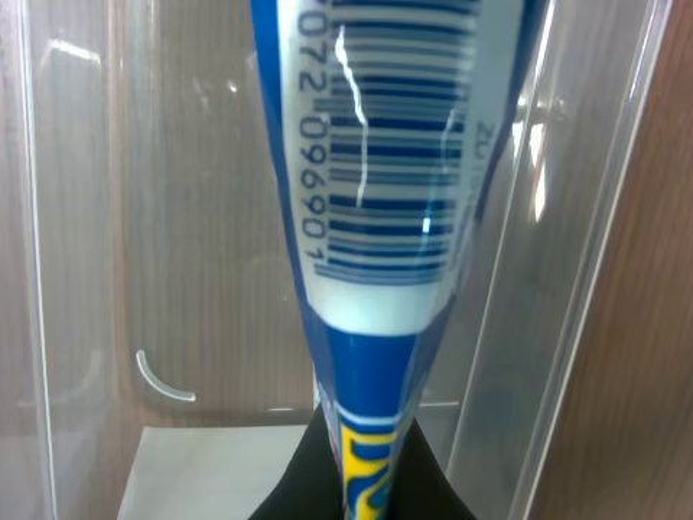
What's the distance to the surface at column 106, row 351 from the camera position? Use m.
~0.189m
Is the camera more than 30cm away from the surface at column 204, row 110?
no
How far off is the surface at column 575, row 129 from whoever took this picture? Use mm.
~207mm
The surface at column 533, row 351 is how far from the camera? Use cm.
~24.2cm
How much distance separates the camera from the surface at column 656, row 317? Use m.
~0.254m
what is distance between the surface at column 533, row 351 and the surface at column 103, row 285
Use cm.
~20.4cm
